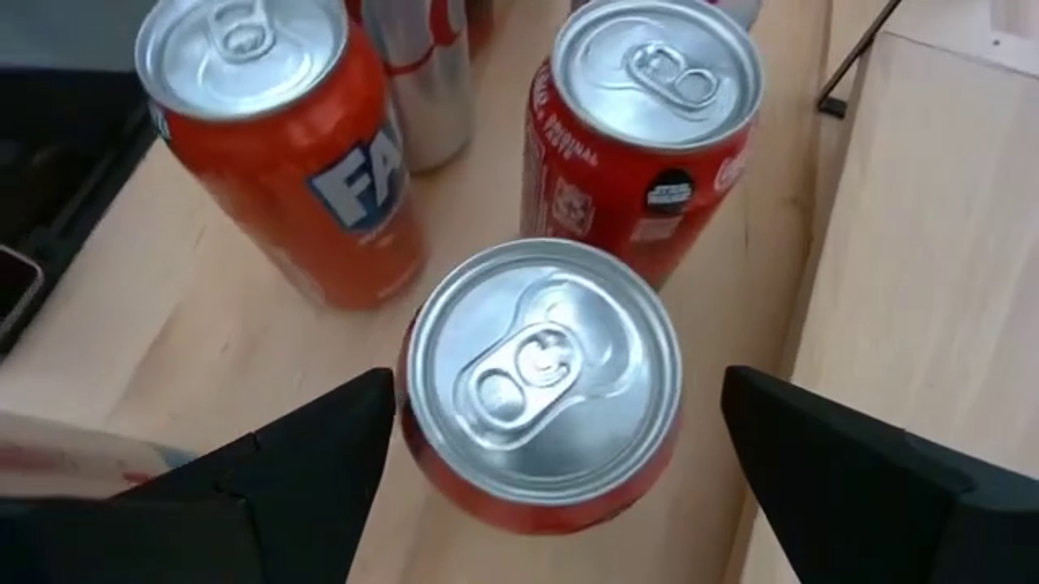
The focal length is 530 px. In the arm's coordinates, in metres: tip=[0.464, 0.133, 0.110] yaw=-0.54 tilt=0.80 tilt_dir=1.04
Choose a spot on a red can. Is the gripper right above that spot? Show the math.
Red can: pixel (539, 377)
Spot straight below the gripper: (566, 384)
Gap right in the image: about -0.006 m
Gap up in the image: about 0.000 m
Image right, in the arm's axes = (cos(yaw), sin(yaw)) = (cos(-0.54), sin(-0.54)) = (0.858, -0.514)
Image up, in the arm's axes = (-sin(yaw), cos(yaw)) = (0.514, 0.858)
Move = gap right * image right + gap up * image up = -0.006 * (0.858, -0.514) + 0.000 * (0.514, 0.858) = (-0.005, 0.003) m
Target = tip + move = (0.464, 0.133) + (-0.005, 0.003) = (0.459, 0.136) m
Length of the move = sqrt((-0.005)^2 + 0.003^2) = 0.006 m
Lined up (within 0.02 m)? 0.006 < 0.02, so yes
